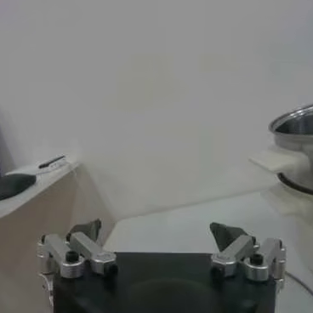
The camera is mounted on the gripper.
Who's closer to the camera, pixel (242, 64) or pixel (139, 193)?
pixel (242, 64)
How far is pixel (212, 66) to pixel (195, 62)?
41 mm
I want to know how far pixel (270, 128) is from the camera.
427 mm
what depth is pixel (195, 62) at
701 mm
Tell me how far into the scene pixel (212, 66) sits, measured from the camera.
697 mm
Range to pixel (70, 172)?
818 mm
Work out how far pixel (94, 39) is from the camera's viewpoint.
733 mm
